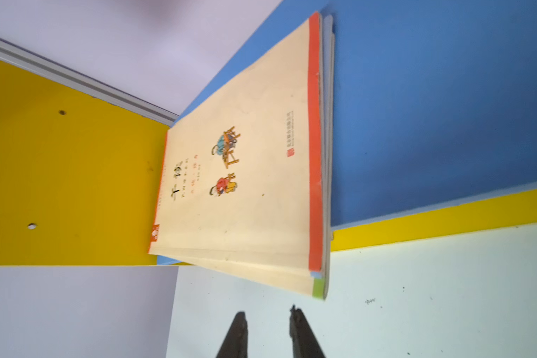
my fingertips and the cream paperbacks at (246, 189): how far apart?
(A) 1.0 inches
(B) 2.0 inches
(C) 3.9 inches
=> C
